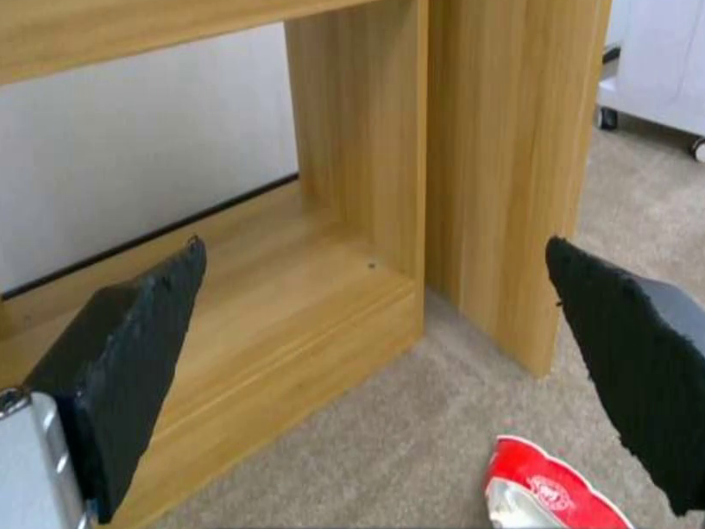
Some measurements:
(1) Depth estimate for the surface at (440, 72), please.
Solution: The surface at (440, 72) sits about 0.598m away.
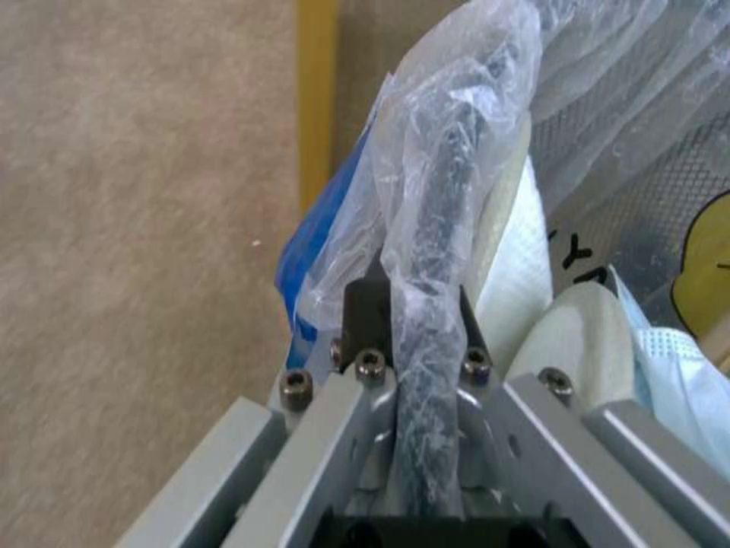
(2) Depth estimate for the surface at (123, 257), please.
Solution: The surface at (123, 257) sits about 0.595m away.
